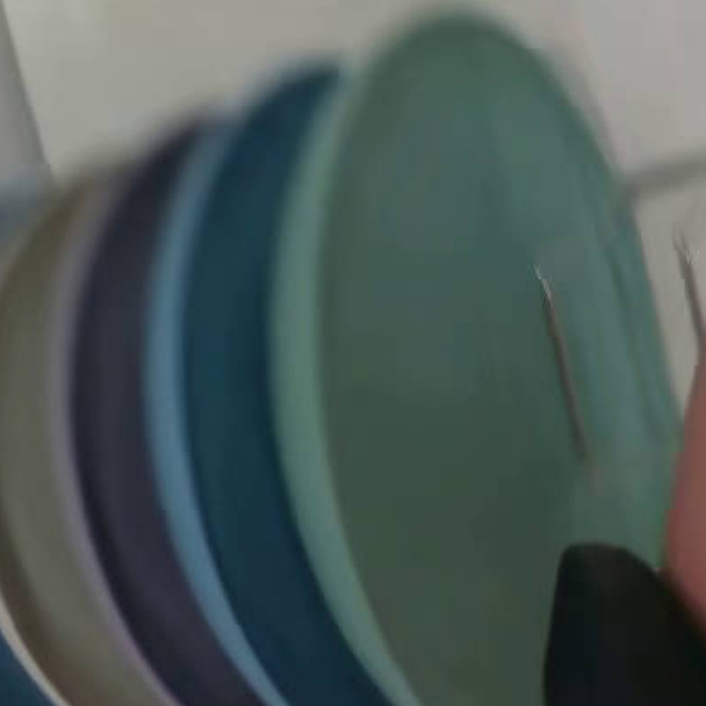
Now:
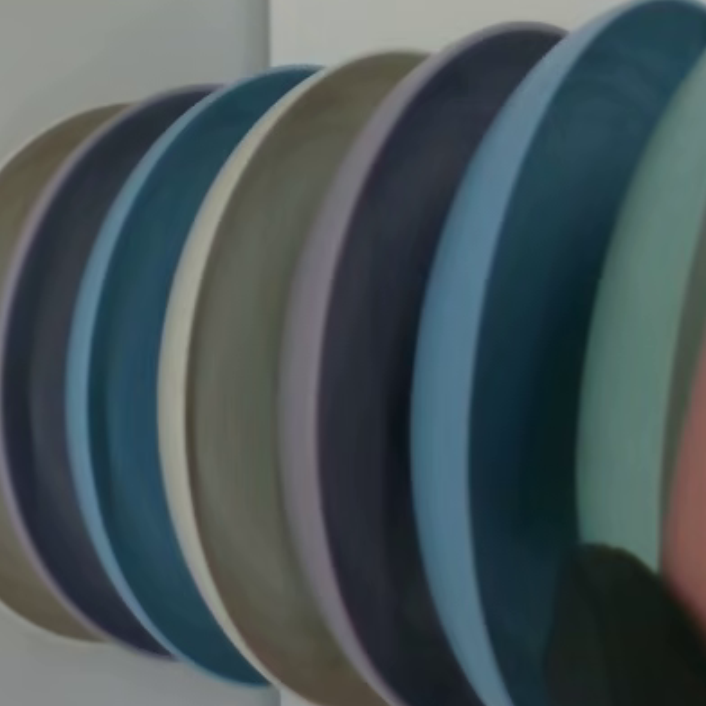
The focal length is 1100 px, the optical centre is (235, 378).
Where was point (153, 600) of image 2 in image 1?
[10, 704]
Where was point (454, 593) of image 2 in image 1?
[227, 637]
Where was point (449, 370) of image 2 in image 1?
[169, 448]
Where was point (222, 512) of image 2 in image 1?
[44, 610]
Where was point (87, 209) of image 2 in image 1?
out of view
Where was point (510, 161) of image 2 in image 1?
[179, 260]
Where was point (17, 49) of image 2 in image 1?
out of view
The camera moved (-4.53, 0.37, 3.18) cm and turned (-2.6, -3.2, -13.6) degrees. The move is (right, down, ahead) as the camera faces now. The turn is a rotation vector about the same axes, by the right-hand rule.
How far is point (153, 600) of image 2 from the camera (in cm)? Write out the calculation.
Match in image 1: (10, 704)
Lens distortion: small
Without the rotation = (10, 704) rotated by (2.6, 3.2, 13.6) degrees = (12, 594)
Disparity in x = 12 - 153 = -141 px
Pixels from centre = 12 - 235 = -223 px
Depth = (focal length × move right - pixels from centre × move ahead) / disparity = (1100 × (-4.53) - (-223) × 3.18) / (-141) = (-4983 - (-709.14)) / (-141) = -4273.86 / (-141) = 30.3 cm
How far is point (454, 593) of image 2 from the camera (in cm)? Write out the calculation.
Match in image 1: (227, 637)
Lens distortion: small
Without the rotation = (227, 637) rotated by (2.6, 3.2, 13.6) degrees = (233, 583)
Disparity in x = 233 - 454 = -221 px
Pixels from centre = 233 - 235 = -2 px
Depth = (focal length × move right - pixels from centre × move ahead) / disparity = (1100 × (-4.53) - (-2) × 3.18) / (-221) = (-4983 - (-6.36)) / (-221) = -4976.64 / (-221) = 22.5 cm
